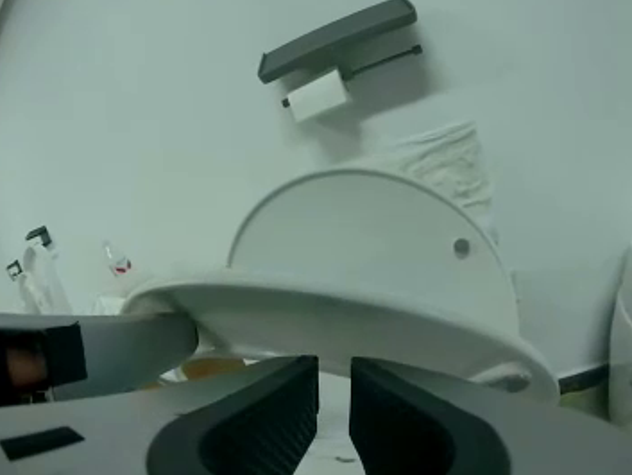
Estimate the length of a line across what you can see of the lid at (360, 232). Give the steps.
True size: about 27.0 cm
Edge pixels: (254, 207), (502, 266)
Apparent size = sqrt((502 - 254)^2 + (266 - 207)^2) = 255 px
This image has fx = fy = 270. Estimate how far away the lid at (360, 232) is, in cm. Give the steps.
Distance from the camera = focal length * true size / apparent size = 270 * 27.0 / 255 = 28.6 cm
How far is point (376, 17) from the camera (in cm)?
38.1
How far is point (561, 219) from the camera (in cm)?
47.0
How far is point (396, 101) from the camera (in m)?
0.48
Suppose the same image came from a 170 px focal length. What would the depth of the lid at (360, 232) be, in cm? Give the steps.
Distance from the camera = focal length * true size / apparent size = 170 * 27.0 / 255 = 18.0 cm
